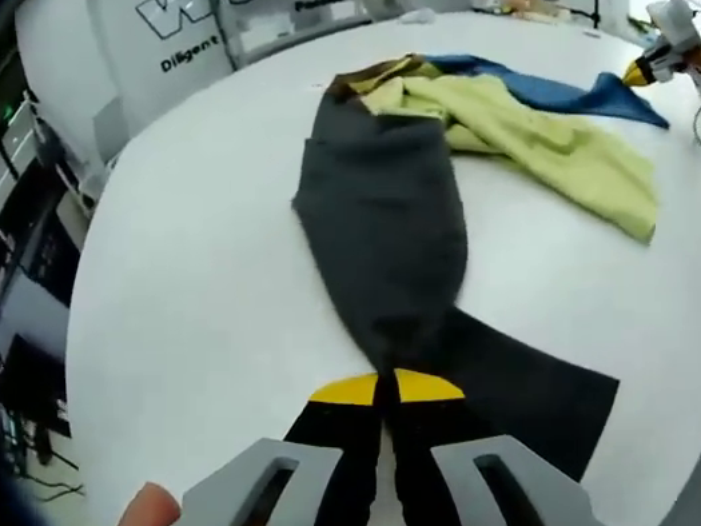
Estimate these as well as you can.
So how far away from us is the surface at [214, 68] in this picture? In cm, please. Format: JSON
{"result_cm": 180.0}
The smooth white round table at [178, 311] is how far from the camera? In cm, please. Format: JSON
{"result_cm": 18.4}
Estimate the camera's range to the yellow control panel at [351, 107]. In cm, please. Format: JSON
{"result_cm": null}
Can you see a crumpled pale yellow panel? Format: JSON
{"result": true}
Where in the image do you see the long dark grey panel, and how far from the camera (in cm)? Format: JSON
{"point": [385, 224], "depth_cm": 16.6}
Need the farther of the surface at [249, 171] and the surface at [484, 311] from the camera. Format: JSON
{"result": "surface at [249, 171]"}
